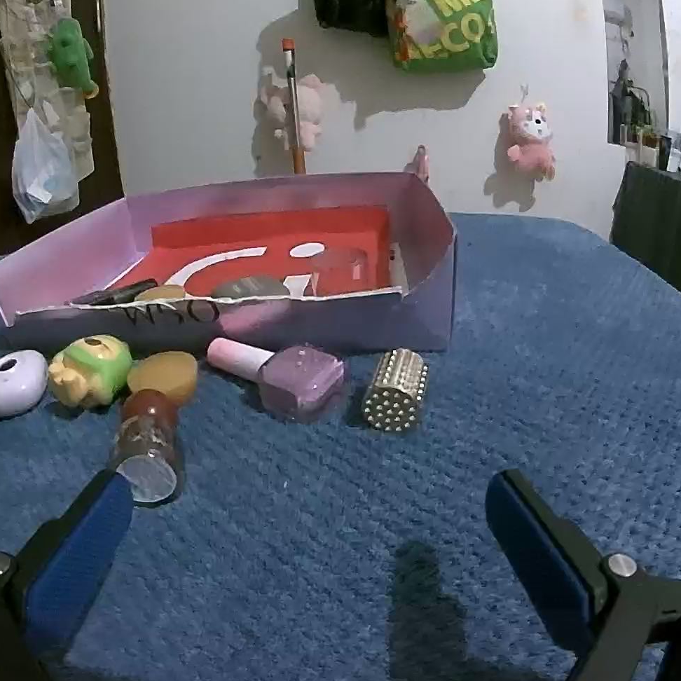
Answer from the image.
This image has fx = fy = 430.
[request] If each half of the frame held a separate inventory, which half's inventory, left or right, would be missing the shallow purple box near 35,283?
[reply] right
[request] To tow the shallow purple box near 35,283 further from the centre of the photo, which side of it should the rope be tied to, right or left?
[reply] left
